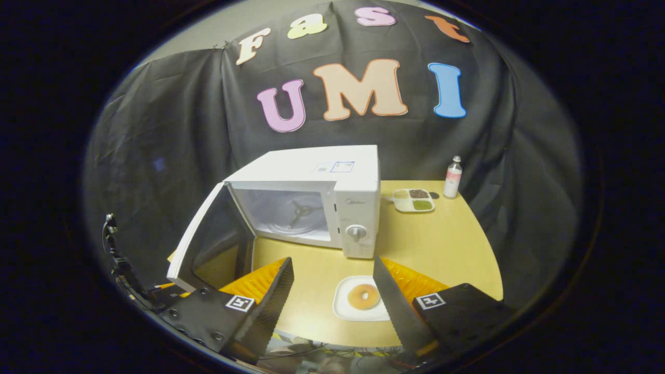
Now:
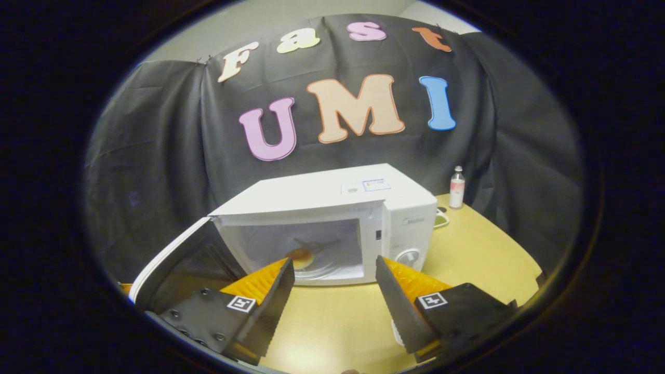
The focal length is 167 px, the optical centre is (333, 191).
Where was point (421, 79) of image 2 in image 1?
[429, 65]
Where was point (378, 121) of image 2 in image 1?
[381, 103]
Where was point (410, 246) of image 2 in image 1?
[355, 222]
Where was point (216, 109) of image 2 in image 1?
[235, 89]
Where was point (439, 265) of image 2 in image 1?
[406, 249]
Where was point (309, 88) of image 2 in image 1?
[316, 72]
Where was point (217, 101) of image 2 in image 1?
[237, 80]
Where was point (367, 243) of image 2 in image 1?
[328, 213]
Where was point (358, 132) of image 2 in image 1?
[361, 112]
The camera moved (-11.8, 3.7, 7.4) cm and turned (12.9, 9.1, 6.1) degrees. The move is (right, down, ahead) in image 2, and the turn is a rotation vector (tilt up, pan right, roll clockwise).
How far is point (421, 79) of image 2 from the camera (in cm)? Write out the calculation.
In image 1: (429, 65)
Lens distortion: too large to triangulate
Depth ≈ 49.0 cm
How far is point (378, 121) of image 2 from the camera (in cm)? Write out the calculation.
In image 1: (381, 103)
Lens distortion: too large to triangulate
Depth ≈ 59.9 cm
